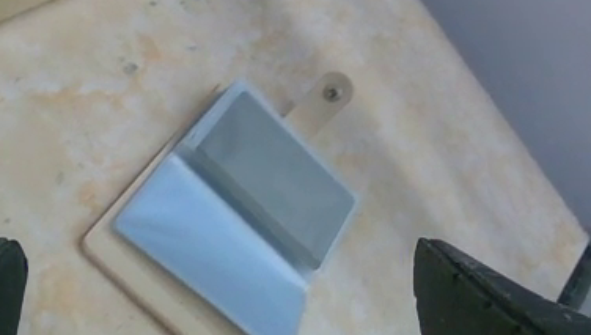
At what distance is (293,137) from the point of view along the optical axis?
36.6 centimetres

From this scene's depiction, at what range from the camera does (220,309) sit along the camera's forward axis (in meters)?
0.28

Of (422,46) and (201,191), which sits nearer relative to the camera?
(201,191)

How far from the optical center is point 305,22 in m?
0.51

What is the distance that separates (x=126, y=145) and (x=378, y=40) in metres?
0.33

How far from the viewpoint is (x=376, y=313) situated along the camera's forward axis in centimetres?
38.5

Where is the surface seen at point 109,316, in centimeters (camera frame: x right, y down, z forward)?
(-7.3, 5.9, 26.0)

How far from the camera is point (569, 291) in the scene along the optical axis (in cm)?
59.2

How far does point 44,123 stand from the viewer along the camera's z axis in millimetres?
285

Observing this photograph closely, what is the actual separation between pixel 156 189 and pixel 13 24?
0.10 meters

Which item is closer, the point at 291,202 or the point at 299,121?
the point at 291,202

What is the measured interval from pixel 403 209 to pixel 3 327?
1.184 ft

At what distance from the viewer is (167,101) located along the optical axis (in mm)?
352

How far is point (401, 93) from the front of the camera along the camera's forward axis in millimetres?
567

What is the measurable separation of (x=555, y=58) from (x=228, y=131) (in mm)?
512

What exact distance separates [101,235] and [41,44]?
10.0 cm

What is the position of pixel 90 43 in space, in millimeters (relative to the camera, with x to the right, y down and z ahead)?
(-103, -62, 331)

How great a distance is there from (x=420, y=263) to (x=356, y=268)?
9.85 inches

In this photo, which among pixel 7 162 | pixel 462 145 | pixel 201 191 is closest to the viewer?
pixel 7 162

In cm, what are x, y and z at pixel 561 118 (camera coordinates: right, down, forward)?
(27.9, -5.2, 75.6)

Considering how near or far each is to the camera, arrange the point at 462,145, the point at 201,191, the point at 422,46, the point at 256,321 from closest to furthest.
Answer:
the point at 256,321 < the point at 201,191 < the point at 462,145 < the point at 422,46

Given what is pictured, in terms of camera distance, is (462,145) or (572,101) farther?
(572,101)

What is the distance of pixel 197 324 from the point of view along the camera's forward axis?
0.28m
